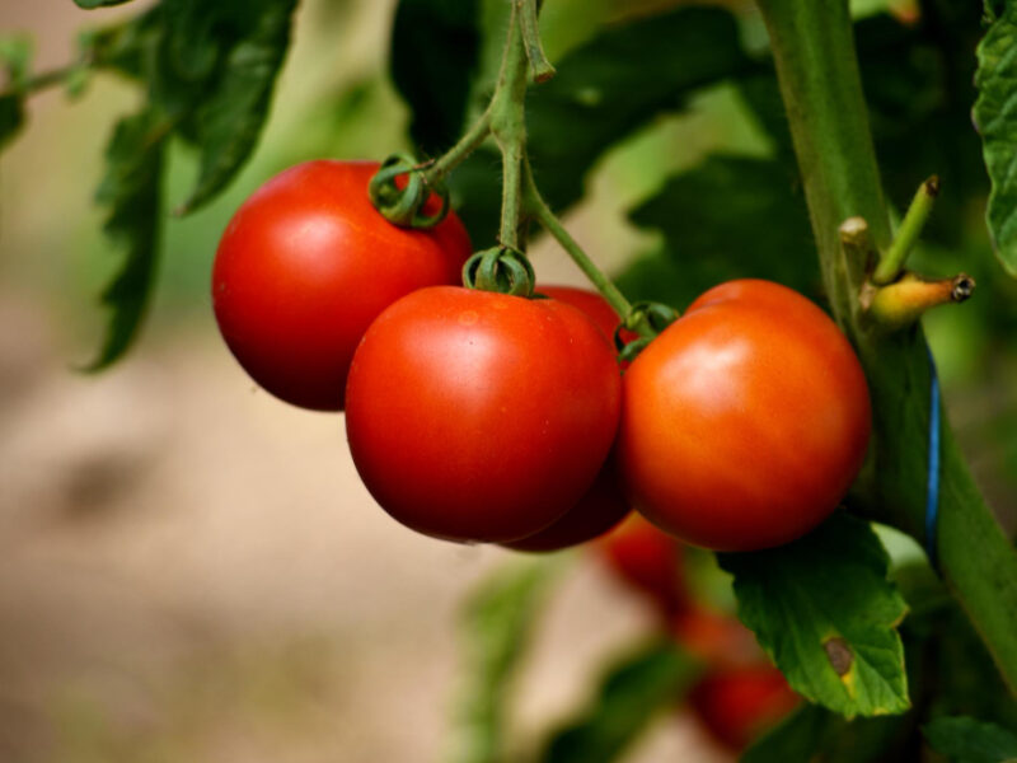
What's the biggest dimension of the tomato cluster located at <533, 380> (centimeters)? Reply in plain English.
The longest measurement of the tomato cluster located at <533, 380> is around 15.4 cm.

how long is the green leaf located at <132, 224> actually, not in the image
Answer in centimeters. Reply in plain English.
Tip to tip, the green leaf located at <132, 224> measures about 7.4 cm.

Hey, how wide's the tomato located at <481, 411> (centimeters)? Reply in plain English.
To fit around the tomato located at <481, 411>, the fingers should spread 6.2 cm.

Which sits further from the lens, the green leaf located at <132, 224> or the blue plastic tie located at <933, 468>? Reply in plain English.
Of the blue plastic tie located at <933, 468> and the green leaf located at <132, 224>, the camera is farther from the green leaf.

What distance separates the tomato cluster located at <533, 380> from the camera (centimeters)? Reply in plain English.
The picture puts the tomato cluster located at <533, 380> at a depth of 43.9 cm.

